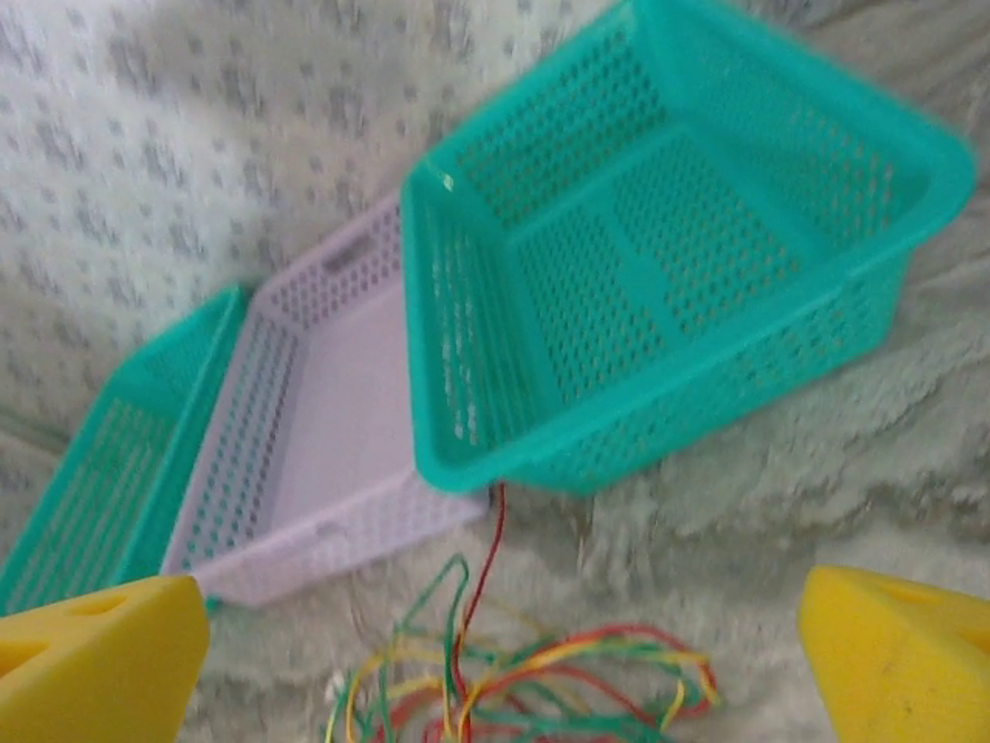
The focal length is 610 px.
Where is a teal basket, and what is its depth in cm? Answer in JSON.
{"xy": [672, 228], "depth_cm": 43.8}
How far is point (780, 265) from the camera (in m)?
0.361
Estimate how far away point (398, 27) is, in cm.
47.2
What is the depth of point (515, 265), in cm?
52.6
